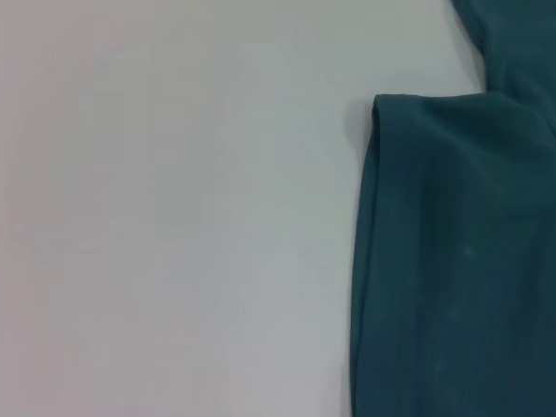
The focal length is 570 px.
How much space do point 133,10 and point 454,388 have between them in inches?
9.17

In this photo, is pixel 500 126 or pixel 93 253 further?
pixel 500 126

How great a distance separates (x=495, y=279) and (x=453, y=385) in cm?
4.8

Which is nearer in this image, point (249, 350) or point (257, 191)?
point (249, 350)

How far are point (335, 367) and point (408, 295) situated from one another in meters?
0.04

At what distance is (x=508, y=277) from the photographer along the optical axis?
231 mm

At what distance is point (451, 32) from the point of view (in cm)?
31.8

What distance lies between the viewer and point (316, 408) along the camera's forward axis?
19.7cm

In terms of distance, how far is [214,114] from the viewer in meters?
0.26

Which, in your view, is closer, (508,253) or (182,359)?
(182,359)

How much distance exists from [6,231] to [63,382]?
0.07 meters

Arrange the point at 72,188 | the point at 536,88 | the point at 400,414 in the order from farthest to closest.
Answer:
the point at 536,88 → the point at 72,188 → the point at 400,414

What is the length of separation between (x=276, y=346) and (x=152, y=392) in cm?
4.5

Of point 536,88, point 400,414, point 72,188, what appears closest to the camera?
point 400,414

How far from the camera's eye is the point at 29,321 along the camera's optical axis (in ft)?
0.66

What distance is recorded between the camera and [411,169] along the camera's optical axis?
0.25 metres

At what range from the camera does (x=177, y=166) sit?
0.24 m

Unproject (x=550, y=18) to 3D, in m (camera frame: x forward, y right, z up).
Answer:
(0.331, 0.154, 0.108)

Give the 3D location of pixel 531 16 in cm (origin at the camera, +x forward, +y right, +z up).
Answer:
(32.8, 14.2, 10.8)

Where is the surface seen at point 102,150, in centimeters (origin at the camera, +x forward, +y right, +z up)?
(24.5, -7.5, 2.5)

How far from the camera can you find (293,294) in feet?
0.72

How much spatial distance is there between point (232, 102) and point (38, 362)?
0.14 metres

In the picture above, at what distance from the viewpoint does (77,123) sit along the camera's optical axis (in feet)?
0.82
